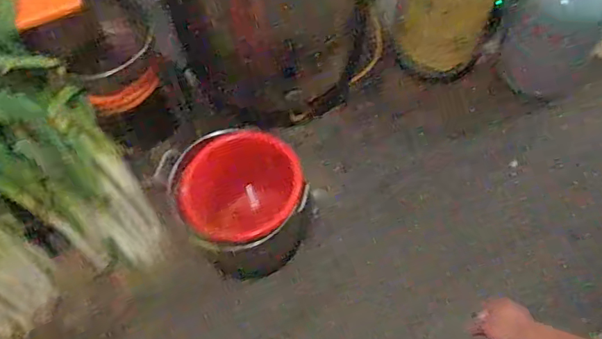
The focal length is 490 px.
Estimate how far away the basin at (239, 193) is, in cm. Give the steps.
Endpoints: (174, 185), (305, 185)
Physical size ≈ 37.8 cm
Apparent size = 305 - 174 = 131 px
Distance from the camera = focal length × physical size / apparent size = 490 × 37.8 / 131 = 141.4 cm
